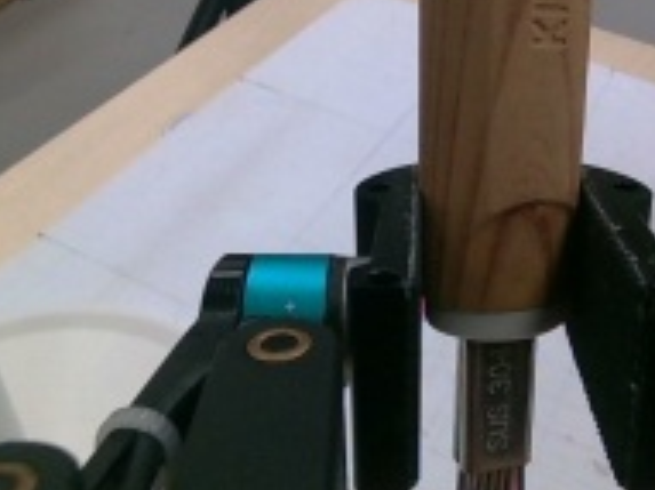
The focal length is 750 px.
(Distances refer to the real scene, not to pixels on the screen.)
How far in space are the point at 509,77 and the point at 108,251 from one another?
40.5 cm

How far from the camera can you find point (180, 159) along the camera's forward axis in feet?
1.69

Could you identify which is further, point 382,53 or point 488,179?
point 382,53

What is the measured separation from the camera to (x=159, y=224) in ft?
1.55

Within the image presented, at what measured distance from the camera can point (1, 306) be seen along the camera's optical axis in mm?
424

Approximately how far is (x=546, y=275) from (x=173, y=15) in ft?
6.42

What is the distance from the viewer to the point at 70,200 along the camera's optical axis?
500 mm

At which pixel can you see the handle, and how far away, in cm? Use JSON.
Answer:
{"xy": [505, 42], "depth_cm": 7.7}

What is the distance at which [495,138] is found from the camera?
78 mm

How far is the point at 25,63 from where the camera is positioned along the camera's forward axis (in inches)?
67.81

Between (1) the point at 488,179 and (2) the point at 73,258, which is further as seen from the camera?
(2) the point at 73,258

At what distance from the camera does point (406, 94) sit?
1.918ft

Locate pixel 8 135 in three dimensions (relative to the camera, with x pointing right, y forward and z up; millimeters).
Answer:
(-620, 1544, 219)

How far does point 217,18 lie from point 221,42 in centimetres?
92.5

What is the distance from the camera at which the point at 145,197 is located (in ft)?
1.60

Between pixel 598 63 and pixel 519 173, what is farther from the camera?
pixel 598 63

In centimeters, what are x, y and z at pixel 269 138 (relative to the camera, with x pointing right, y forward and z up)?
(-4.0, 53.6, 7.6)

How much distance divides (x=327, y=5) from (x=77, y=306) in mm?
412
